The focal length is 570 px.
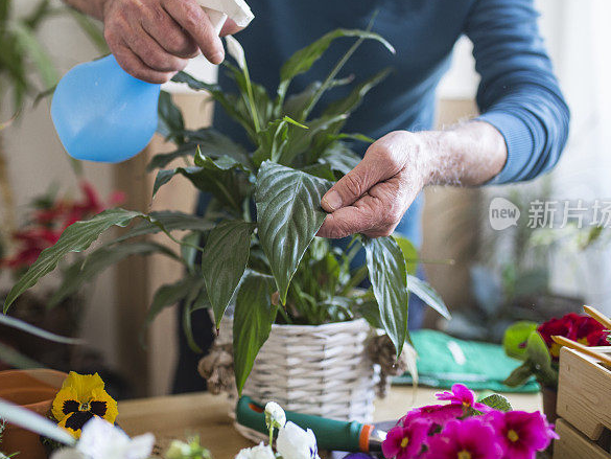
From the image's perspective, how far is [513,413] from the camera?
46 cm

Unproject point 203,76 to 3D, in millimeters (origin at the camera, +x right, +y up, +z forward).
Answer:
(-274, 409, 1523)

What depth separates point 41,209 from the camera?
64.4 inches

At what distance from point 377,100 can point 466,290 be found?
132 centimetres

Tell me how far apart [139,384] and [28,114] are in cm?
94

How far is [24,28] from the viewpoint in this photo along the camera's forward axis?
4.89 feet

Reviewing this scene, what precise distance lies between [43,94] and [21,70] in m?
0.87

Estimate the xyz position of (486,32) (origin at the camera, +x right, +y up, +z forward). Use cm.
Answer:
(30, 32, 93)

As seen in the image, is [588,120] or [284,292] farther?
[588,120]

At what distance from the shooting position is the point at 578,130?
1745 millimetres

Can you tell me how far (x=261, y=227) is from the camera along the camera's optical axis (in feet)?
1.63

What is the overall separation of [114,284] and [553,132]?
5.23ft

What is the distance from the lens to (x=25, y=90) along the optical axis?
5.08 ft

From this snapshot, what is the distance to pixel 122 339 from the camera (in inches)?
78.8

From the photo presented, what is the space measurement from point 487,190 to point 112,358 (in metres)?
1.47

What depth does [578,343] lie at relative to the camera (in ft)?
2.08

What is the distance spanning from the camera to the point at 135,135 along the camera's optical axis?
0.67 m

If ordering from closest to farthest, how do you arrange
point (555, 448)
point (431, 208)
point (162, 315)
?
point (555, 448) < point (162, 315) < point (431, 208)

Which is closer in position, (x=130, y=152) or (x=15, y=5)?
(x=130, y=152)

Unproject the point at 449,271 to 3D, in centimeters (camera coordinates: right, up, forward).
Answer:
(53, -15, 211)

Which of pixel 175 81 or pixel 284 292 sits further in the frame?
pixel 175 81

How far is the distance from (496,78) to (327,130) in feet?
1.24

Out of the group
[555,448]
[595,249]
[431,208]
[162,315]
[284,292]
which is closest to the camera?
[284,292]
